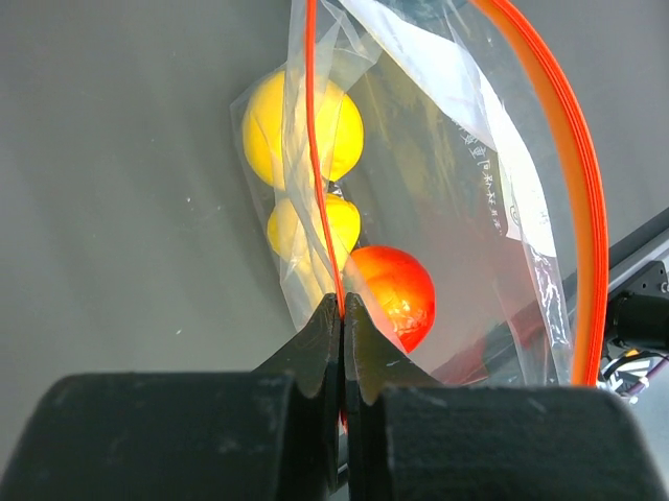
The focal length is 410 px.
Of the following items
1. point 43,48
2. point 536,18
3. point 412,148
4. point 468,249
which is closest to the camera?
point 43,48

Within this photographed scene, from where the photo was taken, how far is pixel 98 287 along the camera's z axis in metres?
0.263

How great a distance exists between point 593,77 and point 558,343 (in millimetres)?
306

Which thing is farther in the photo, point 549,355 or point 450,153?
point 549,355

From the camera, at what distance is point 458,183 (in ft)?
1.266

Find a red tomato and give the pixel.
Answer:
(396, 295)

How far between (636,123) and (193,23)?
51.8 cm

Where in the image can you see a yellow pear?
[314,229]

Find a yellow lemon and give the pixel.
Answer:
(301, 125)

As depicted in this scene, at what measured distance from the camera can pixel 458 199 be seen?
0.387 metres

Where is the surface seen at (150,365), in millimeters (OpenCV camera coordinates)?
(-130, 79, 278)

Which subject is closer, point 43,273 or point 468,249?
point 43,273

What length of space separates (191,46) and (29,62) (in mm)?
96

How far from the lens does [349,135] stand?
0.265 m

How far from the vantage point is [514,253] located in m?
0.422

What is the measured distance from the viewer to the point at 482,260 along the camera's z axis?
40.3 centimetres

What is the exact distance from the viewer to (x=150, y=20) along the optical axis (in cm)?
27.0

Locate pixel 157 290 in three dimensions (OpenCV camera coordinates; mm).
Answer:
(-125, 27, 278)

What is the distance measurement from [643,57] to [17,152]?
0.652m

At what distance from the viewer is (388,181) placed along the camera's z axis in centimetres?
35.3
